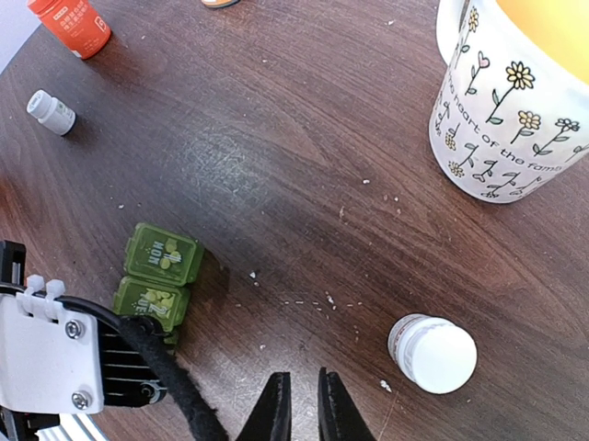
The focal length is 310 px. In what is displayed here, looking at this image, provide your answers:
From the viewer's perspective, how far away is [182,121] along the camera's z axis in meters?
0.226

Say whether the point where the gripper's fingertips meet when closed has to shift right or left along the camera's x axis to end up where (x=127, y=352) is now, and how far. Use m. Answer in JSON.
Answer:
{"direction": "left", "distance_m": 0.067}

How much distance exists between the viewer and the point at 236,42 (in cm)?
24.1

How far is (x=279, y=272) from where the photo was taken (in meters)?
0.185

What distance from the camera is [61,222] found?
0.736 ft

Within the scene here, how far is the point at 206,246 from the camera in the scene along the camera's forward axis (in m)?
0.197

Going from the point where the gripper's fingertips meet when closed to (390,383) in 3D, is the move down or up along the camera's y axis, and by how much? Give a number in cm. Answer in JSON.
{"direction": "down", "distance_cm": 4.2}

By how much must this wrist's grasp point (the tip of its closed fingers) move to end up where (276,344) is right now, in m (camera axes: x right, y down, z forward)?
(-0.015, 0.021, 0.082)

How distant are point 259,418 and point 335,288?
4.61 inches

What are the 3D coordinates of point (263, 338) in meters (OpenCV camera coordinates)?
(-0.021, 0.072, 0.177)

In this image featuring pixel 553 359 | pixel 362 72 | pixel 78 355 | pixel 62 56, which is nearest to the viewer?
pixel 78 355

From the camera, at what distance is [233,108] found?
0.726ft

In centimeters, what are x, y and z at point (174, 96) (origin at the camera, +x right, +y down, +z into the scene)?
(-10.5, -10.3, 23.5)

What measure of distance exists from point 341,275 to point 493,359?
11.1cm

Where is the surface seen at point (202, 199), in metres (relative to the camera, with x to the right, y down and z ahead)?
(-0.065, -0.012, 0.206)

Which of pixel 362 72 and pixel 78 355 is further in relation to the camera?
pixel 362 72

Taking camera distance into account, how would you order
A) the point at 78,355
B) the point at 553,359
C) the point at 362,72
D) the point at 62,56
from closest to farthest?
the point at 78,355
the point at 553,359
the point at 362,72
the point at 62,56

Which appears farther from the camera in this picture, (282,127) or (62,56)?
(62,56)

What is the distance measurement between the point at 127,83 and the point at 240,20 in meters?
0.124

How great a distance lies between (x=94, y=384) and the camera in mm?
82

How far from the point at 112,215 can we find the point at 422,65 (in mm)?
267

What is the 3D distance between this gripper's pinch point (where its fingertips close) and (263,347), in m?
0.089

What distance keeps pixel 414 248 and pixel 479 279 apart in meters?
0.047

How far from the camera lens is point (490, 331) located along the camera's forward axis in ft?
0.511

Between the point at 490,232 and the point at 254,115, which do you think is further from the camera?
the point at 254,115

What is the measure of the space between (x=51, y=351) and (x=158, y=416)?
0.127 metres

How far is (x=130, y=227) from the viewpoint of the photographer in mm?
210
